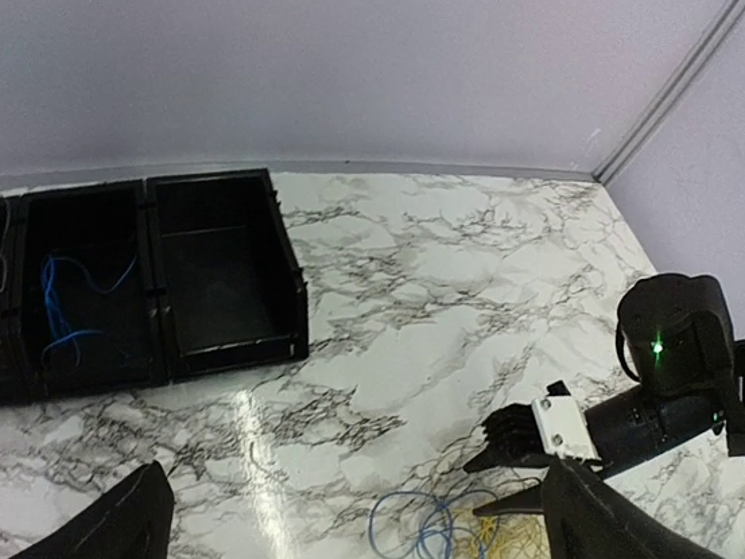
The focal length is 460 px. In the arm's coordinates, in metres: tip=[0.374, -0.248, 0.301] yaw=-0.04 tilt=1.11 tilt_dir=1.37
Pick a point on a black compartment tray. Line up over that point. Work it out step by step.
Black compartment tray: at (295, 290)
Where the gripper would land: (251, 535)
Gap right in the image ≈ 0.013 m
Gap up in the image ≈ 0.186 m
Image right, in the arm's axes = (cos(yaw), sin(yaw)) = (cos(-0.04), sin(-0.04)) = (0.999, -0.040)
Image up, in the arm's axes = (-sin(yaw), cos(yaw)) = (0.040, 0.999)
Move = gap right · image right + gap up · image up = 0.013 · (0.999, -0.040) + 0.186 · (0.040, 0.999) = (0.020, 0.185) m
New position = tip + move = (0.374, -0.248) + (0.020, 0.185) = (0.394, -0.063) m
Length of the move = √(0.020² + 0.185²) = 0.186 m
Already lined up (within 0.02 m)? 0.186 ≥ 0.02, so no
